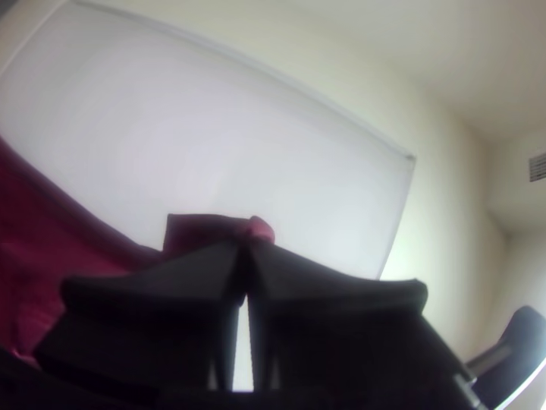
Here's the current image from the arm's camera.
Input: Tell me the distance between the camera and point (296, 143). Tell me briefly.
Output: About 33.4 inches from the camera.
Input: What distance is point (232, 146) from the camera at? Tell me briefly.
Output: Somewhere near 31.2 inches.
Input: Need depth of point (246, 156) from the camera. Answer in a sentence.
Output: Point (246, 156) sits about 31.5 inches away.
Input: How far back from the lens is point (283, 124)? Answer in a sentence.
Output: That's 33.3 inches.
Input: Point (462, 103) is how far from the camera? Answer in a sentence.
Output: I'd estimate 40.8 inches.
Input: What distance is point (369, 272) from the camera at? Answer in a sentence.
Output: I'd estimate 34.0 inches.
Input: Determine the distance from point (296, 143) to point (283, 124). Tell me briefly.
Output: 3.0 inches or so.
